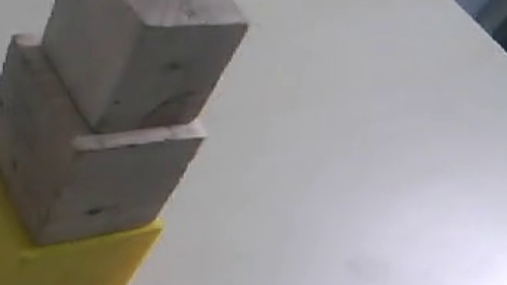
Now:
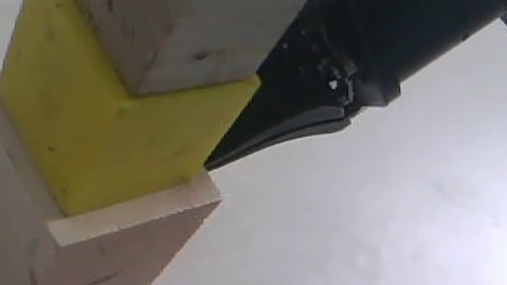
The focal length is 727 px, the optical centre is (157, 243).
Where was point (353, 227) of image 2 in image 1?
out of view
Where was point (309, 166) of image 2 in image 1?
[231, 257]
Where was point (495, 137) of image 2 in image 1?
[406, 212]
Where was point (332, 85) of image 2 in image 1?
moved
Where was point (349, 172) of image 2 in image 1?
[269, 259]
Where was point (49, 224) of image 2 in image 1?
out of view
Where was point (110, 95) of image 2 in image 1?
[16, 247]
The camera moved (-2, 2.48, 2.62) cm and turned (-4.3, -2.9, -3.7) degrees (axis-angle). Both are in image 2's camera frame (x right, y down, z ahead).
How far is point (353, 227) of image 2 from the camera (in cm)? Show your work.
In image 1: out of view, so can't triangulate
Depth ≈ 44.7 cm
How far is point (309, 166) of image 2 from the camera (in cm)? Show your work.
In image 1: (231, 257)
Lens distortion: small
With the camera's turn undone = (231, 257) rotated by (4.3, 2.9, 3.7) degrees = (269, 208)
Disparity in y = 208 - 166 = 42 px
Pixels from centre = 208 - 243 = -35 px
Depth = (focal length · move down - pixels from centre · move ahead) / disparity = (727 · 2.48 - (-35) · 2.62) / 42 = (1802.96 - (-91.7)) / 42 = 1894.66 / 42 = 45.1 cm
